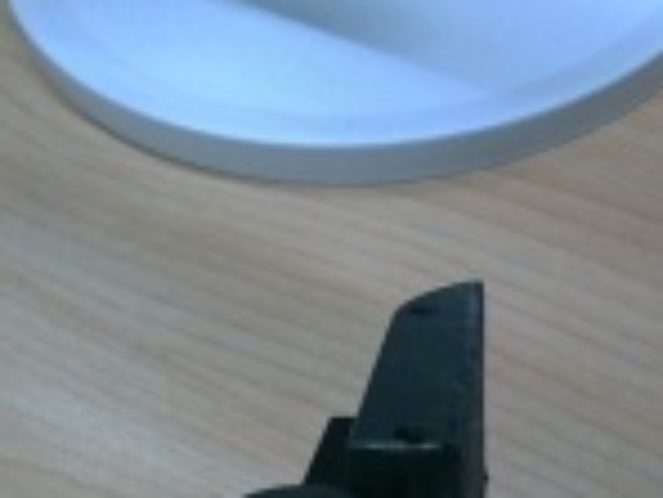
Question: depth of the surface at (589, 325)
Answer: 7.6 in

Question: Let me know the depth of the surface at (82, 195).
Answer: 9.5 in

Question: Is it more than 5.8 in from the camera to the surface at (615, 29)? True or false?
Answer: true

